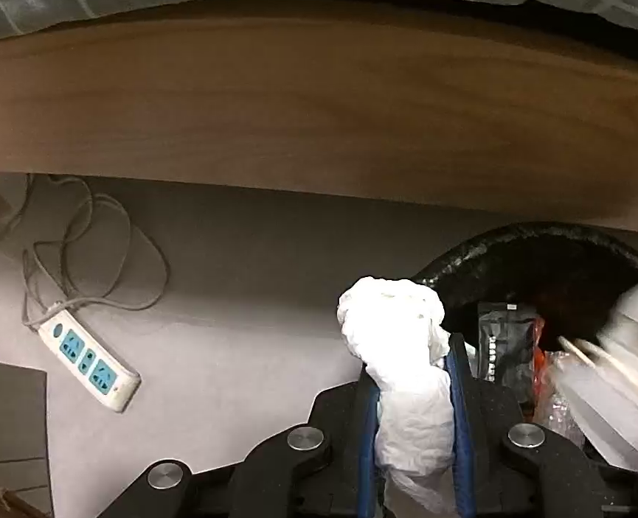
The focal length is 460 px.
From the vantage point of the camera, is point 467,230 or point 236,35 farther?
point 467,230

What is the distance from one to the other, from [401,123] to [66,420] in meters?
0.584

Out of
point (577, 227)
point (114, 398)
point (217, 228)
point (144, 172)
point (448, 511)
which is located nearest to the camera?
point (448, 511)

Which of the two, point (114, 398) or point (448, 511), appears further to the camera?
point (114, 398)

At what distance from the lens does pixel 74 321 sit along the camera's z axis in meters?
0.544

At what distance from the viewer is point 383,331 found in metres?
0.099

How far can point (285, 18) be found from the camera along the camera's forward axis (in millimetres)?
165

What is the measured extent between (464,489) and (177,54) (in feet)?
0.677

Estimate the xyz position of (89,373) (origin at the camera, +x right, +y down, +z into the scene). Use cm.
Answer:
(-30.1, 14.5, 52.0)

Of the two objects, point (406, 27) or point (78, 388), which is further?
point (78, 388)

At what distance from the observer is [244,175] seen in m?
0.309

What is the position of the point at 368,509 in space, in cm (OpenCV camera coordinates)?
(0.6, 4.1, 6.6)

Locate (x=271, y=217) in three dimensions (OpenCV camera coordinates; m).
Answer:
(-0.063, -0.053, 0.591)

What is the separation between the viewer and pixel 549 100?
184 mm

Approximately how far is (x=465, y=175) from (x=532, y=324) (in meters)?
0.217

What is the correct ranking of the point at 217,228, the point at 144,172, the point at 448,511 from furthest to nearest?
the point at 217,228
the point at 144,172
the point at 448,511

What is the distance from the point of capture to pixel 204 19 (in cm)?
16.9

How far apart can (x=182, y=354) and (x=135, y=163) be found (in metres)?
0.304

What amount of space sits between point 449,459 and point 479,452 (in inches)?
0.50

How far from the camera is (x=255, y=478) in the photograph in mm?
69

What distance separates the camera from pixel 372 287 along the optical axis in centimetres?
10.8

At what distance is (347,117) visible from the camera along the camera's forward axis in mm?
228

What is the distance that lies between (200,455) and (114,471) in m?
0.133
